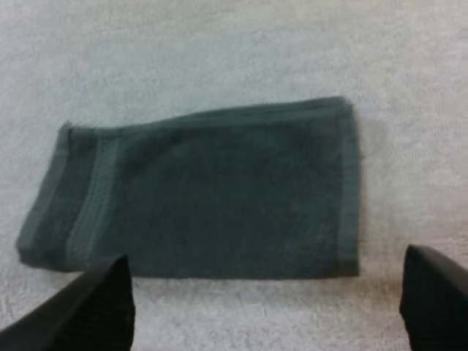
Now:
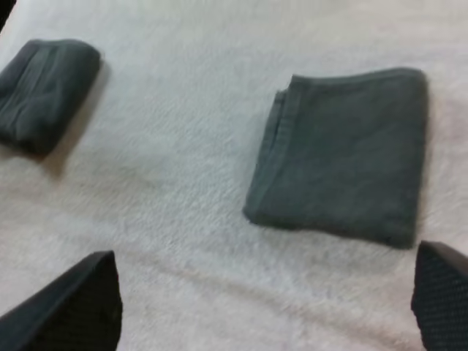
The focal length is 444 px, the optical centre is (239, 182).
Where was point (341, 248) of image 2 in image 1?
[254, 288]
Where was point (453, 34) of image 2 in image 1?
[326, 41]
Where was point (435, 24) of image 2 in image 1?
[307, 33]
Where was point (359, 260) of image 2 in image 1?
[273, 298]
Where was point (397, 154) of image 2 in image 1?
[292, 177]
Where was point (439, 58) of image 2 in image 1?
[317, 69]
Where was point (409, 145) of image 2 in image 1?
[302, 165]
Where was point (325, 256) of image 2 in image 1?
[238, 300]
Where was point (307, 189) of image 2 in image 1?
[208, 229]
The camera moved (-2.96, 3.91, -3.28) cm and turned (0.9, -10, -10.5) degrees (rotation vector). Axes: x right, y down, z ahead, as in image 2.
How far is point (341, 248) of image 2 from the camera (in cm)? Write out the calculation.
In image 1: (254, 288)
Lens distortion: small
Without the rotation = (254, 288) rotated by (-0.9, 10, 10.5) degrees = (312, 305)
Disparity in y = 305 - 248 = 57 px
Pixels from centre = 305 - 182 = 123 px
Depth = (focal length × move down - pixels from centre × move ahead) / disparity = (444 × 3.91 - 123 × (-3.28)) / 57 = (1736.04 - (-403.44)) / 57 = 2139.48 / 57 = 37.5 cm
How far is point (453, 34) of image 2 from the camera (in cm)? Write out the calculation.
In image 1: (326, 41)
Lens distortion: small
Without the rotation = (326, 41) rotated by (-0.9, 10, 10.5) degrees = (435, 67)
Disparity in y = 67 - 34 = 33 px
Pixels from centre = 67 - 182 = -115 px
Depth = (focal length × move down - pixels from centre × move ahead) / disparity = (444 × 3.91 - (-115) × (-3.28)) / 33 = (1736.04 - 377.2) / 33 = 1358.84 / 33 = 41.2 cm
